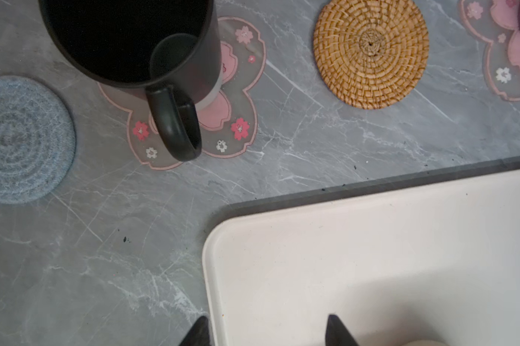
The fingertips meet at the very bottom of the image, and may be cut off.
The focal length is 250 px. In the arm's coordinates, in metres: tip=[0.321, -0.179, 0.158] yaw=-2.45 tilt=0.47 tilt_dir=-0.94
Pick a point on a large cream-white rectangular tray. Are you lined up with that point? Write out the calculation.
Large cream-white rectangular tray: pixel (422, 239)
Spot straight below the gripper: (260, 245)
Offset right in the picture ≈ 0.155 m
Offset up in the picture ≈ 0.003 m
Picture right, in the arm's axes = (cos(yaw), sin(yaw)) = (cos(-2.45), sin(-2.45)) = (-0.770, -0.638)
Picture up, in the arm's axes = (-sin(yaw), cos(yaw)) = (0.638, -0.770)
Move = offset right × picture right + offset up × picture up = 0.155 × (-0.770, -0.638) + 0.003 × (0.638, -0.770) = (-0.117, -0.101) m
Target = tip + move = (0.321, -0.179) + (-0.117, -0.101) = (0.204, -0.280) m
Distance to move = √((-0.117)² + (-0.101)²) = 0.155 m
Lined up (within 0.02 m)? 0.155 ≥ 0.02, so no
